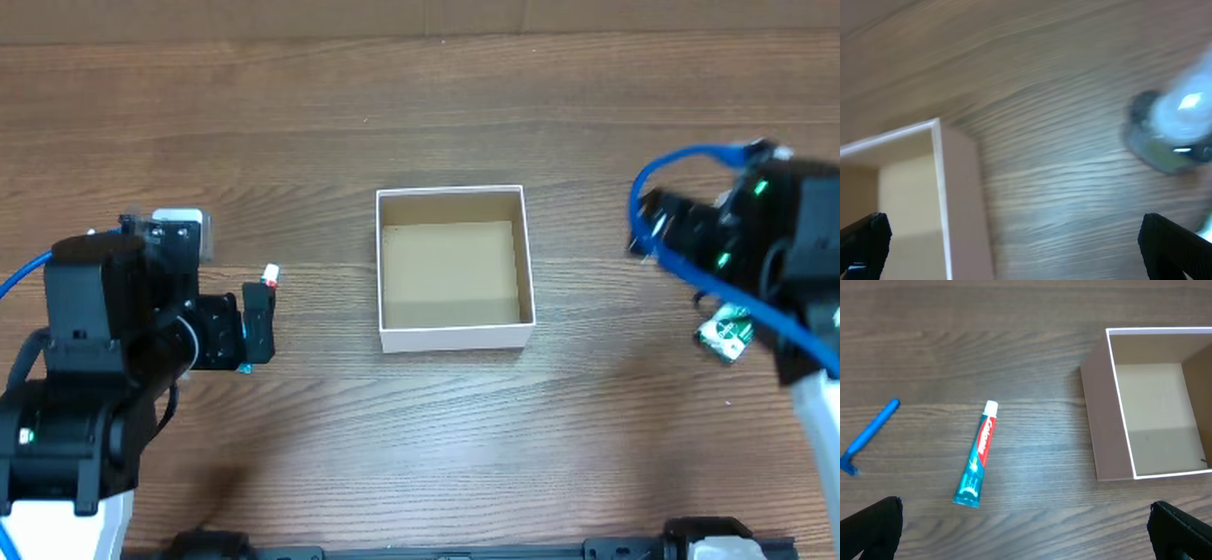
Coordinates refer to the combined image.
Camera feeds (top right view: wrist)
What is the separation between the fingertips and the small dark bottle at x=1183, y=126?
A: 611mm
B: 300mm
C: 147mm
B
